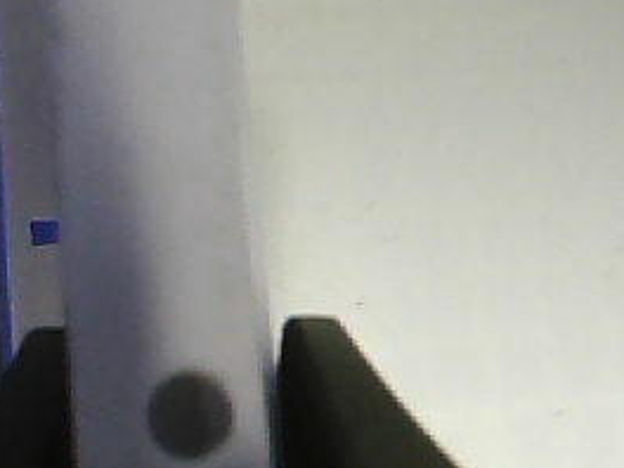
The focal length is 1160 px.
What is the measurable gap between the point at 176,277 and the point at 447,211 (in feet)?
0.763

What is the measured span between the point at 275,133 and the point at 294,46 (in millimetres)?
25

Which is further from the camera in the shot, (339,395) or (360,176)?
(360,176)

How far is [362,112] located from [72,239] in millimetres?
231

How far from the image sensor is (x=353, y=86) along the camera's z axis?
31.8cm

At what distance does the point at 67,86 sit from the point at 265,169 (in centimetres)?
22.0

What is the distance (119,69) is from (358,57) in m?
0.231

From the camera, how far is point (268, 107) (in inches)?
12.35

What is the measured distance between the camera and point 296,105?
1.034ft

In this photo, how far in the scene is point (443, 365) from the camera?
315 millimetres

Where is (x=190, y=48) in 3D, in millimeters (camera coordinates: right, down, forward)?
(-10, -15, 93)

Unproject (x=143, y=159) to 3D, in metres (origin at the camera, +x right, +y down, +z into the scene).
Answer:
(-0.013, -0.006, 0.093)

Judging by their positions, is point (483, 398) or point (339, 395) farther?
point (483, 398)

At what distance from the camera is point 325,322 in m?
0.123

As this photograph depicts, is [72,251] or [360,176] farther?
[360,176]

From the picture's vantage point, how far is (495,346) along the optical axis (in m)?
0.319

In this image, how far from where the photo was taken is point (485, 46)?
32.8 cm

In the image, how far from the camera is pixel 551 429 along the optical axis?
321 millimetres

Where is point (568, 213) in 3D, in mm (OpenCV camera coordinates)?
(69, -6, 328)

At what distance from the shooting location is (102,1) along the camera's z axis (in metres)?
0.093

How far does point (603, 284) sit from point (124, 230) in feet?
0.832
